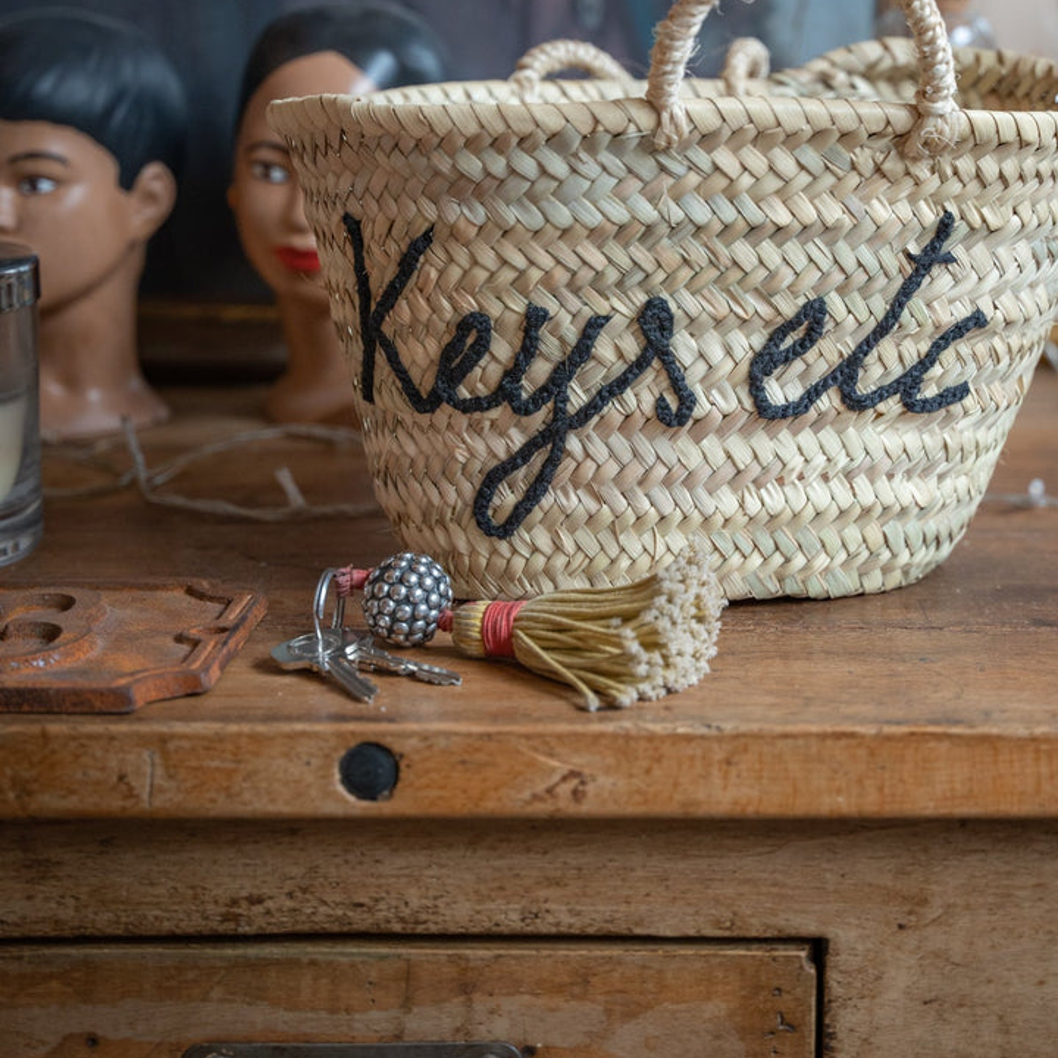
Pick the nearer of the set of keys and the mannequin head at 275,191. The set of keys.
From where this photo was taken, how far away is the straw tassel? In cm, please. 68.5 cm.
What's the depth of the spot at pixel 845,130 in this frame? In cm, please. 68.5 cm.
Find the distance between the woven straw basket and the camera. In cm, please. 69.8 cm.
